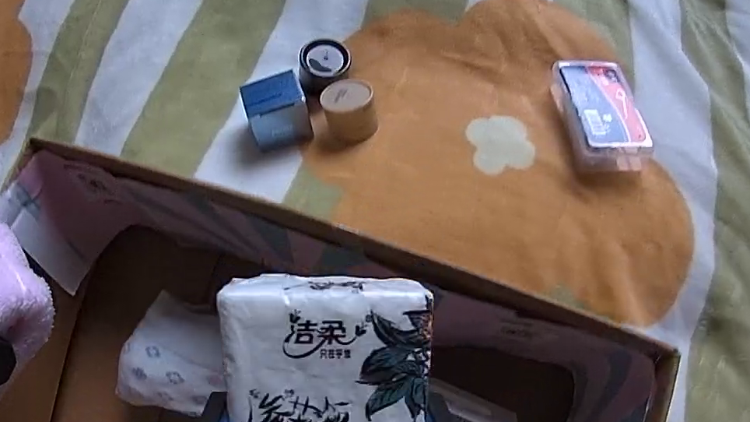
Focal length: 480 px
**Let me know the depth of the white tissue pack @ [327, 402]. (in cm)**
Close to 9.9 centimeters.

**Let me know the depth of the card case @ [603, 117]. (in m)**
About 0.248 meters.

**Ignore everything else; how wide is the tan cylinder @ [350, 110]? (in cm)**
Maybe 3.0 centimeters.

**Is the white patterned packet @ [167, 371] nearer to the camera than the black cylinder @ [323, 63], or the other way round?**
The white patterned packet, it seems.

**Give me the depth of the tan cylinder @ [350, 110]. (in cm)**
The depth is 25.8 centimeters.

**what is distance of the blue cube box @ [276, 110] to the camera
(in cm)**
Estimated at 26.1 centimeters.

